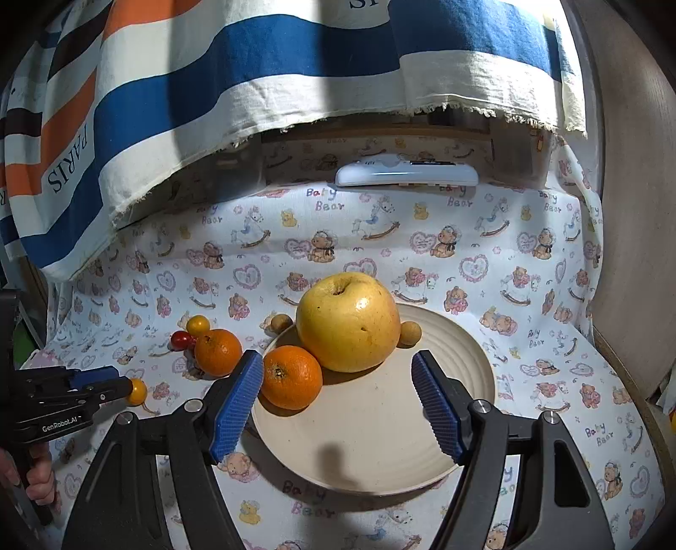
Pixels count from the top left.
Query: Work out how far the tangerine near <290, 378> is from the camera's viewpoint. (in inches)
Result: 6.8 inches
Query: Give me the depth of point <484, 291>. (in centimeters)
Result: 26.8 centimeters
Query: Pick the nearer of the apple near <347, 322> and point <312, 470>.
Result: Point <312, 470>
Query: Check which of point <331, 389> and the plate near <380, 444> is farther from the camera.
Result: Point <331, 389>
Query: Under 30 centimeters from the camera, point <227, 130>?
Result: Yes
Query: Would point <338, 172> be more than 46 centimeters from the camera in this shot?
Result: No
